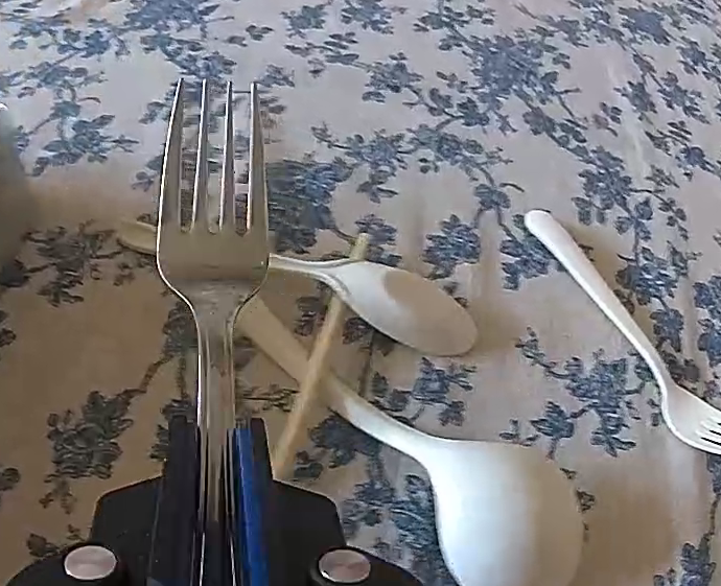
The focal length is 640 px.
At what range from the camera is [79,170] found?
28.9 centimetres

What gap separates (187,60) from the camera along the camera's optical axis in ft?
1.148

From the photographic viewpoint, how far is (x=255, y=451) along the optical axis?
110mm

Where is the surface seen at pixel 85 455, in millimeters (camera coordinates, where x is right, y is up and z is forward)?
(-93, -58, 203)

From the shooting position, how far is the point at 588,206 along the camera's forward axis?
31.8 cm

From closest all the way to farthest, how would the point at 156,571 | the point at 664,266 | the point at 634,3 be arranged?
the point at 156,571 < the point at 664,266 < the point at 634,3

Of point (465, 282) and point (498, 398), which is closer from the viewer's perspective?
point (498, 398)

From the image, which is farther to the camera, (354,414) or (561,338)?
(561,338)

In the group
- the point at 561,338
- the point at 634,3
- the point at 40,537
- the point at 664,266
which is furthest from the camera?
the point at 634,3

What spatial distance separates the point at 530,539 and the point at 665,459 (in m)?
0.085

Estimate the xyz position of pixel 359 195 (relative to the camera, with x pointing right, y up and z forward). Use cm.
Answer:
(0.0, 4.5, 29.9)

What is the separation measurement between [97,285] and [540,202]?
0.213 meters

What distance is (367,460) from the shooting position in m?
0.220

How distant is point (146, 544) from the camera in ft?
0.278

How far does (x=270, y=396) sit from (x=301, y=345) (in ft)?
0.083

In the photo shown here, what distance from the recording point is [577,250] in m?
0.283

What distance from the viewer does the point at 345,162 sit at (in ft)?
1.025

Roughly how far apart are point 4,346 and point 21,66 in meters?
0.213

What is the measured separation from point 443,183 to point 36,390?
208 mm

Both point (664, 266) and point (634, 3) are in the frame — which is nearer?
point (664, 266)

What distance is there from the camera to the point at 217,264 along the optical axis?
152mm

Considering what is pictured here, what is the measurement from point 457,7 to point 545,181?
18.6 centimetres

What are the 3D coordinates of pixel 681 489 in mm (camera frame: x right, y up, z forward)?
(132, -76, 226)
